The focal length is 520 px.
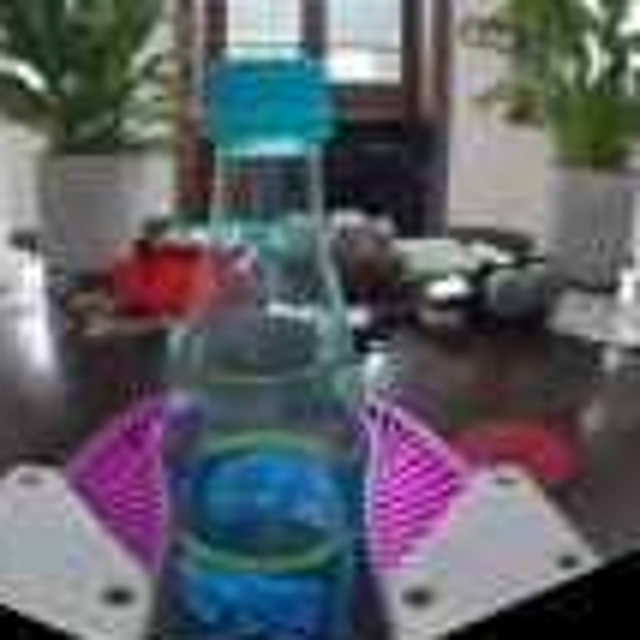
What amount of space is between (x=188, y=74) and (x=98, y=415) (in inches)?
130.95

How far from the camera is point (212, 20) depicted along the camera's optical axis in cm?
315.7

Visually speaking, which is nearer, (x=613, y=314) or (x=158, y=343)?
(x=158, y=343)

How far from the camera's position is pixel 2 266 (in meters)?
1.461

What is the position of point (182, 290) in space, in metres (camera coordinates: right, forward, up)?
(-0.145, 0.542, 0.029)

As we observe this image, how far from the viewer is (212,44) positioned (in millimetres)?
3246

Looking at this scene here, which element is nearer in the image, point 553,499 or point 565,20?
point 553,499

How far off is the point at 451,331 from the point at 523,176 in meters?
3.299

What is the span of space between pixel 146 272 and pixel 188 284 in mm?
47

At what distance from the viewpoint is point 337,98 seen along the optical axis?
348.9 cm

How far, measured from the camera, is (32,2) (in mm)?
429

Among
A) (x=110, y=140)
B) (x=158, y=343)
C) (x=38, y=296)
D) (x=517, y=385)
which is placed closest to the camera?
(x=517, y=385)

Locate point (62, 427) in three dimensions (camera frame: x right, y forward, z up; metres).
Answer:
(-0.178, 0.339, -0.086)

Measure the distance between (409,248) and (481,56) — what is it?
3.050 m

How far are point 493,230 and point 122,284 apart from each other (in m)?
3.417

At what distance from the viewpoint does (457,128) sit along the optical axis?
3266mm

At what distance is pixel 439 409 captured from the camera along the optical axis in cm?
40.6

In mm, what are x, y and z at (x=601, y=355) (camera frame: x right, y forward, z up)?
(280, 469, -52)

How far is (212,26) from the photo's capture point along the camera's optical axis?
3.176m

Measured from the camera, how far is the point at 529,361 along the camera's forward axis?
0.474 meters

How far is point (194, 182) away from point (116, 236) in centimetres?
301.2

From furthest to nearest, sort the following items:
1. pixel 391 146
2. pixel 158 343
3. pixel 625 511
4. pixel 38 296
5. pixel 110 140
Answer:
1. pixel 391 146
2. pixel 110 140
3. pixel 38 296
4. pixel 158 343
5. pixel 625 511

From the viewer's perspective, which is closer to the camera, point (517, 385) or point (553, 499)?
point (553, 499)
